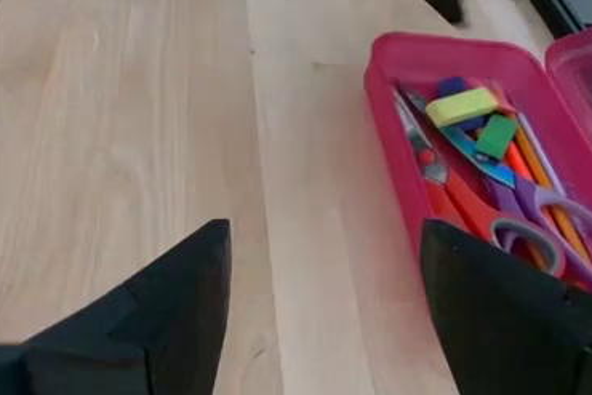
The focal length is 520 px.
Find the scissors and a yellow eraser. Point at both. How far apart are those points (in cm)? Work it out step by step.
Scissors: at (522, 197), depth: about 33.2 cm
Yellow eraser: at (452, 109), depth: about 37.1 cm
Difference across the image: about 6.8 cm
Depth difference = 37.1 - 33.2 = 3.9 cm
Straight-line distance = sqrt(difference across the image^2 + depth difference^2) = sqrt(6.8^2 + 3.9^2) = 7.8 cm
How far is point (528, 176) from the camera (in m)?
0.35
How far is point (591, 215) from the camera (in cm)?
32.0
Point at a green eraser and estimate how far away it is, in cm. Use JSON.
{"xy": [498, 133], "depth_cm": 36.4}
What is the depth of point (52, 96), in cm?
33.4
